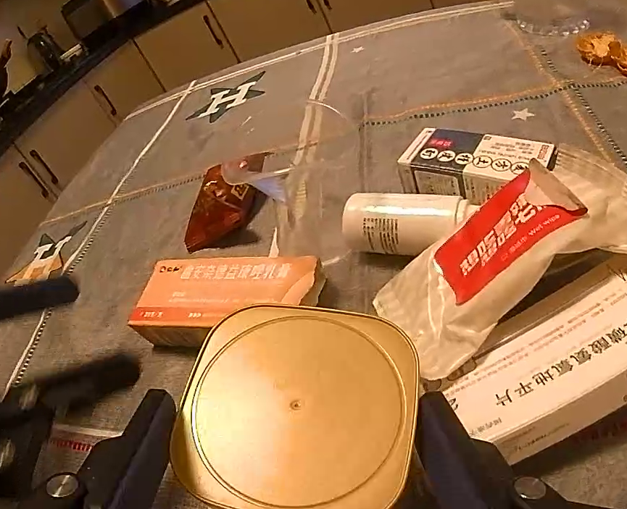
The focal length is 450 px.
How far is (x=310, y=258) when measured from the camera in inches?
8.27

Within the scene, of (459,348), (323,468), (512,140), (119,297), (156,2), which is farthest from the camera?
(156,2)

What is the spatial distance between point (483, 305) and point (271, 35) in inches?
60.65

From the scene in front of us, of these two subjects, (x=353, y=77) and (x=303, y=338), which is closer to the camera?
(x=303, y=338)

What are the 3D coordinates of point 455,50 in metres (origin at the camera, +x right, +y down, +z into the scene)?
(0.136, -0.195, 0.377)

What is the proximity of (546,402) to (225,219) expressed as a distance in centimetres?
21.1

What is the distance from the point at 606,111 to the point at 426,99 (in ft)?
0.46

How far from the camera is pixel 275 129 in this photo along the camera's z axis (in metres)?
0.38

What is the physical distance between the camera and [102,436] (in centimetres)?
20.4

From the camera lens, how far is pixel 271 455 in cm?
10.0

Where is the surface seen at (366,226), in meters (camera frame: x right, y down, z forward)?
(0.025, -0.013, 0.211)

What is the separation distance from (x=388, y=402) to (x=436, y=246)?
0.09m

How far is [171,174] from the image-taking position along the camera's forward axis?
0.39 metres

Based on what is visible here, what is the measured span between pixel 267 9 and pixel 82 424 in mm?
1499

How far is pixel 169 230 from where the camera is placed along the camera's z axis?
0.32 m

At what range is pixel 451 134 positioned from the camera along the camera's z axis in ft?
0.73

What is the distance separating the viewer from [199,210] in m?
0.28

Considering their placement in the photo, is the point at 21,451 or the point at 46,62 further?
the point at 46,62

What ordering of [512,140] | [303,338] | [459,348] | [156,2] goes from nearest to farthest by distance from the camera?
[303,338]
[459,348]
[512,140]
[156,2]

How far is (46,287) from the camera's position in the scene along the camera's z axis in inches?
7.88

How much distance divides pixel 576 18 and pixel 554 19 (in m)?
0.02

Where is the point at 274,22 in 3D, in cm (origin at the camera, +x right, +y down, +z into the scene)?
(-12.8, -81.8, 140.5)
